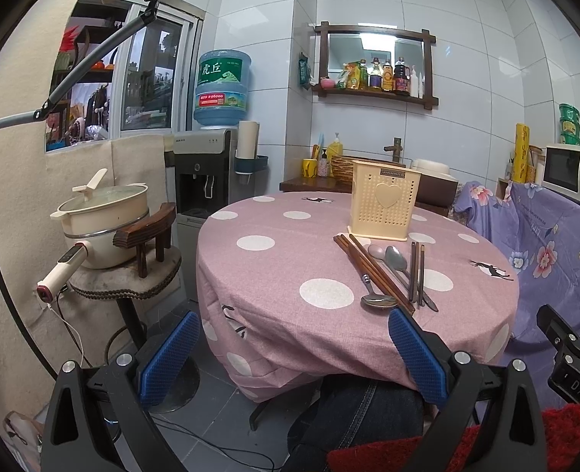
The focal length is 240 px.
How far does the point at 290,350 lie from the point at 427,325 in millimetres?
168

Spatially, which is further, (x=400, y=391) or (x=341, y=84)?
(x=341, y=84)

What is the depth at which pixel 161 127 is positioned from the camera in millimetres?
966

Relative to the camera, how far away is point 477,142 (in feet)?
3.334

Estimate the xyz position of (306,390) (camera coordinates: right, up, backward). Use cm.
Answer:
(6.3, -63.0, -80.7)

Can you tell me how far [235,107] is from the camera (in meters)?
0.941

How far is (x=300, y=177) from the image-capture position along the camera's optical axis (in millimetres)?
1303

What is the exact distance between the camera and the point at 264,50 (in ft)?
3.080

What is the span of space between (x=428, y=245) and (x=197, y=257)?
0.478 m

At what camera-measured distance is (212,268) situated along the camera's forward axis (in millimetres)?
336

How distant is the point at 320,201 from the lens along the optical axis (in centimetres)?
76.7

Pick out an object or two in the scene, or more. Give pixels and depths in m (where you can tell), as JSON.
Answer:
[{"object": "cream perforated utensil holder", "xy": [384, 206], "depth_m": 0.450}, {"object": "round pink polka-dot table", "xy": [286, 253], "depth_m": 0.396}, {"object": "cream pot", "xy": [106, 215], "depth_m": 0.419}, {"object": "wooden-handled spoon", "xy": [372, 292], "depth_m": 0.292}, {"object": "water dispenser", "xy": [206, 165]}]

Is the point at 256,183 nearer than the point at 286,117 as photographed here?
No

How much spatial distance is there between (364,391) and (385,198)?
0.355m

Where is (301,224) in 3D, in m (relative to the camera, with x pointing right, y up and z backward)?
(0.027, 0.026, -0.537)

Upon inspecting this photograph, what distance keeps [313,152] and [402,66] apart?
2.579 ft

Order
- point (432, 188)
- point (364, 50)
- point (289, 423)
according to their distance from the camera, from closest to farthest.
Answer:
point (289, 423) → point (432, 188) → point (364, 50)

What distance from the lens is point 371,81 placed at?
1.082 m
